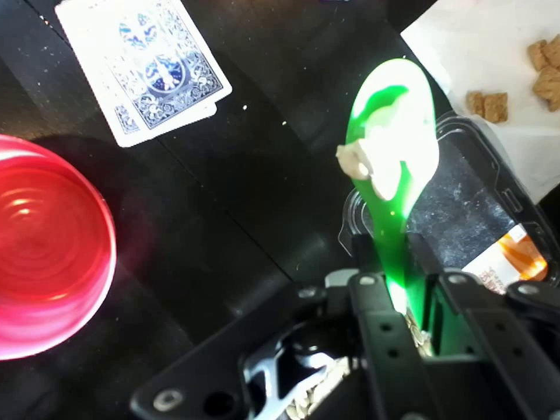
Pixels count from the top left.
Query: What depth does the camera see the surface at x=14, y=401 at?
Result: Approximately 29.7 centimeters
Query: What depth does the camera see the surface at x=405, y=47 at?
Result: Approximately 29.0 centimeters
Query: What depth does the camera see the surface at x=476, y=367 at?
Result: Approximately 9.0 centimeters
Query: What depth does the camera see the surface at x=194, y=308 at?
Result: Approximately 30.2 centimeters
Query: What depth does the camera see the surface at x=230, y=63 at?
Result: Approximately 28.1 centimeters
